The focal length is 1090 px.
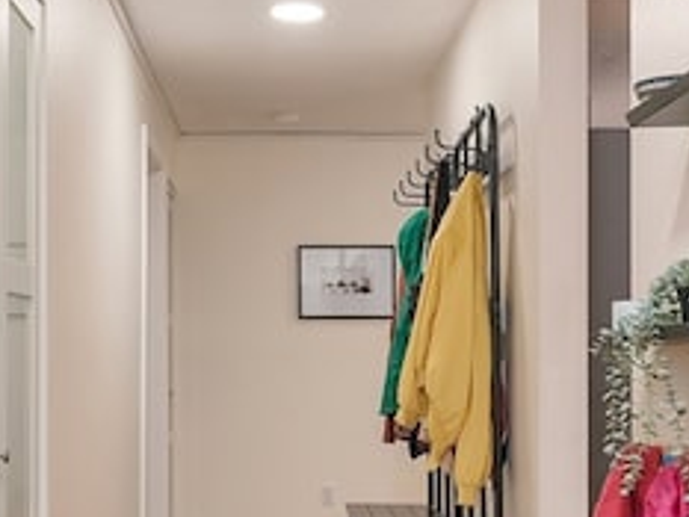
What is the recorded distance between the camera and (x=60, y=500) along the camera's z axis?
2.82 metres

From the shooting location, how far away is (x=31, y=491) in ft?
8.40

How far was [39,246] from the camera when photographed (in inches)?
104

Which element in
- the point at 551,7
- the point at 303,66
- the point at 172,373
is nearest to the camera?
the point at 551,7

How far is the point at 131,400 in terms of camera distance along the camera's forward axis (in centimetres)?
419

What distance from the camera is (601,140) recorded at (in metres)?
3.25

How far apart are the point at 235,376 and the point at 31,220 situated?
3764 millimetres

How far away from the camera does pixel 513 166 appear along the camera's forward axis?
3.43 meters

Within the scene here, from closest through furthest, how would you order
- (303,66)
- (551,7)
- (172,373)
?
(551,7), (303,66), (172,373)

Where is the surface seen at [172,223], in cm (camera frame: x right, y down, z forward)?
(-100, -20, 629)

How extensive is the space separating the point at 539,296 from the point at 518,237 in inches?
11.7

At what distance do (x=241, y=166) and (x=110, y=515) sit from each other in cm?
307

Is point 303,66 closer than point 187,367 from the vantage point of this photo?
Yes

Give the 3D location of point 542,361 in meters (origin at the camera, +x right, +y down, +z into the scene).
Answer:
(0.54, 0.29, 3.05)

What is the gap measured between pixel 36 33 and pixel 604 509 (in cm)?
178

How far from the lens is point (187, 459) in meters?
6.19

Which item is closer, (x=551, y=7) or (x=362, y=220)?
(x=551, y=7)

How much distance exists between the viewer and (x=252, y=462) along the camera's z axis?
20.4 ft

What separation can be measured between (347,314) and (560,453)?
3371 mm

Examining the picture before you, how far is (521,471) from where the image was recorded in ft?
10.7

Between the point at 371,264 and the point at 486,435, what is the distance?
3.18 m

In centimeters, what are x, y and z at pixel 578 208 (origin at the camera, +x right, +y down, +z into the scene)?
(64, -13, 308)
